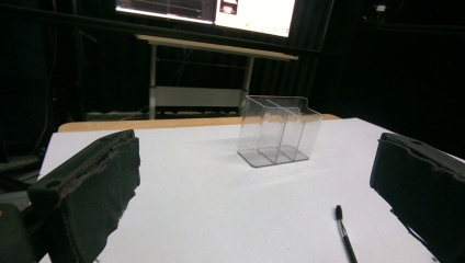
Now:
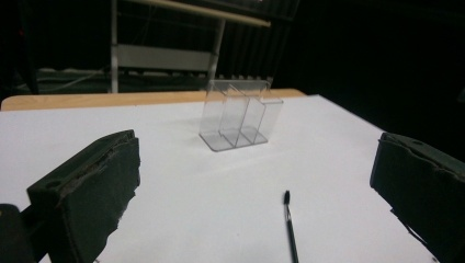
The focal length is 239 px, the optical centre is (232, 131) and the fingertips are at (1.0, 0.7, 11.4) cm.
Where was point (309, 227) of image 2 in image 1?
[370, 244]
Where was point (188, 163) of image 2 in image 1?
[227, 178]
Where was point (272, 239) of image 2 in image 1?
[328, 255]
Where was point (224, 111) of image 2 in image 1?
[261, 132]
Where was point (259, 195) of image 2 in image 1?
[306, 210]
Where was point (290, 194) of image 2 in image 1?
[341, 209]
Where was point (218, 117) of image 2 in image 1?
[256, 137]
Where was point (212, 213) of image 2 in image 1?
[256, 226]
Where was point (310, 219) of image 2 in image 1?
[370, 236]
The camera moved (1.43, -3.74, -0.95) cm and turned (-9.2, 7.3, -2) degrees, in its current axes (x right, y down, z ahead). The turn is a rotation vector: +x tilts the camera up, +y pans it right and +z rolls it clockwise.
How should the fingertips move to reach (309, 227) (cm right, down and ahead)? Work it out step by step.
Same point in image 1: (370, 244)
Lens distortion: small
Without the rotation = (370, 244) rotated by (9.2, -7.3, 2) degrees = (323, 199)
Parallax in y = 199 - 227 = -28 px
Pixels from centre = 199 - 131 = 68 px
Depth = (focal length * move down - pixels from centre * move ahead) / parallax = (239 * (-3.74) - 68 * (-0.95)) / (-28) = (-893.86 - (-64.6)) / (-28) = -829.26 / (-28) = 29.6 cm
Right of the camera = (x - centre x) * depth / focal length = (309 - 232) * 29.6 / 239 = 9.5 cm
Down from the camera = (y - centre y) * depth / focal length = (227 - 131) * 29.6 / 239 = 11.9 cm
From the fingertips = (right, down, depth) - fingertips = (9.5, 11.9, 29.6) - (1.0, 0.7, 11.4) = (8.5, 11.2, 18.2) cm
Would closing now pinch that exact spot? no
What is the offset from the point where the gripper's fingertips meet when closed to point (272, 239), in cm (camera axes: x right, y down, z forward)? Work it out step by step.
Same point in image 1: (328, 255)
Lens distortion: small
Without the rotation = (328, 255) rotated by (9.2, -7.3, 2) degrees = (286, 208)
Parallax in y = 208 - 239 = -31 px
Pixels from centre = 208 - 131 = 77 px
Depth = (focal length * move down - pixels from centre * move ahead) / parallax = (239 * (-3.74) - 77 * (-0.95)) / (-31) = (-893.86 - (-73.15)) / (-31) = -820.71 / (-31) = 26.5 cm
Right of the camera = (x - centre x) * depth / focal length = (272 - 232) * 26.5 / 239 = 4.4 cm
Down from the camera = (y - centre y) * depth / focal length = (239 - 131) * 26.5 / 239 = 12.0 cm
From the fingertips = (right, down, depth) - fingertips = (4.4, 12.0, 26.5) - (1.0, 0.7, 11.4) = (3.4, 11.3, 15.1) cm
Would closing now pinch that exact spot? no
